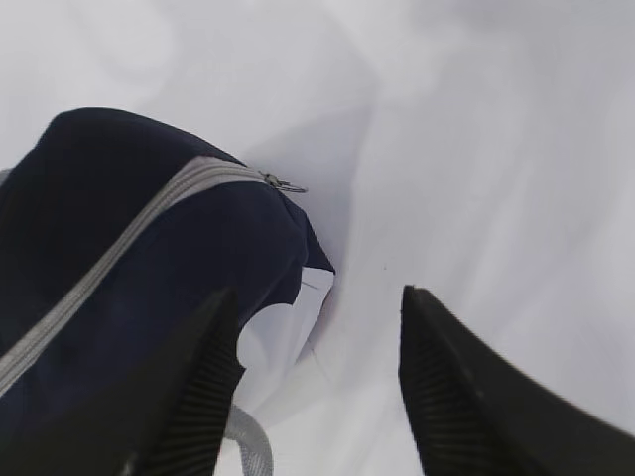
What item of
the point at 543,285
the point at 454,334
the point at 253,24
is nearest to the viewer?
the point at 454,334

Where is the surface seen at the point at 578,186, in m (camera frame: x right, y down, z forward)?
(0.186, -0.024, 0.352)

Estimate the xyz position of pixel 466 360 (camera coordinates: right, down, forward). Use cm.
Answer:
(2.6, 2.4, 8.5)

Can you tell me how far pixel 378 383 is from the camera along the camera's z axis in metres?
0.357

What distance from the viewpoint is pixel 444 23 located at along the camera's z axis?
0.397 metres

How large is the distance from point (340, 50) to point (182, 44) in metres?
0.145

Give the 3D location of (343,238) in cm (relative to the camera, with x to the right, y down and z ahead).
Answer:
(1.9, 1.4, 38.0)

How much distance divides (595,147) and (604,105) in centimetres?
3.2

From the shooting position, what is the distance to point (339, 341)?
14.48 inches

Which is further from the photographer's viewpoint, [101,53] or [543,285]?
[101,53]

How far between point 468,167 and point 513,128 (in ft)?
0.143

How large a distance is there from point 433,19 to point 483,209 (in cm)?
16.3

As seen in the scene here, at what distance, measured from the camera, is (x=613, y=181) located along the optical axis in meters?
0.348

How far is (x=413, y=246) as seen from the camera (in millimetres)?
369

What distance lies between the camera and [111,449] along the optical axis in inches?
2.38

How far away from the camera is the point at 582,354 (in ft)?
1.097

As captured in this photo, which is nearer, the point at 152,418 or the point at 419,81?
the point at 152,418

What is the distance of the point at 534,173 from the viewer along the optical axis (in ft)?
1.181

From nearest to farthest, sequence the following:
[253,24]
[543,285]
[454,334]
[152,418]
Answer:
[152,418], [454,334], [543,285], [253,24]

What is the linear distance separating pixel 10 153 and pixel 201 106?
0.616ft

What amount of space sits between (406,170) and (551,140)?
0.106m

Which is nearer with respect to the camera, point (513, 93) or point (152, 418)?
point (152, 418)

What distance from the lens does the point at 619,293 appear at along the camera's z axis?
336 millimetres
